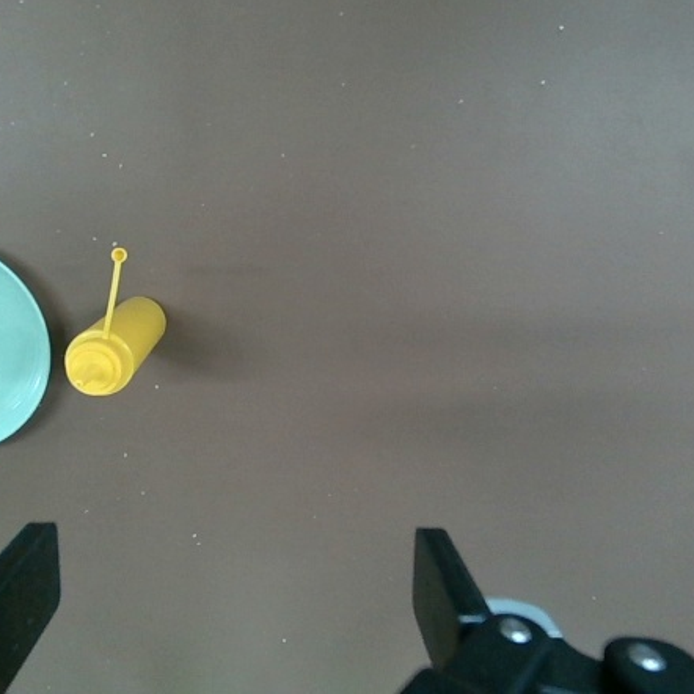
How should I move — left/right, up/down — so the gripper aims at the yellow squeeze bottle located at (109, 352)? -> left 10.4 cm / up 0.8 cm
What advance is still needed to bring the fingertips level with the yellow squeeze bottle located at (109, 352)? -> around 25.3 cm
